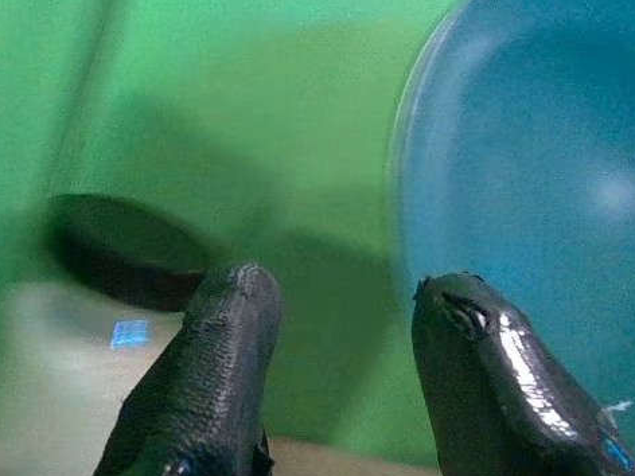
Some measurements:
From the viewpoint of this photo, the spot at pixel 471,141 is 7.6 in away.
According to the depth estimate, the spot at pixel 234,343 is 2.9 in from the camera.
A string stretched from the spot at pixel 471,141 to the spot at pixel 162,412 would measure 6.2 in.
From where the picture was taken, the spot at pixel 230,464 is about 2.4 in away.
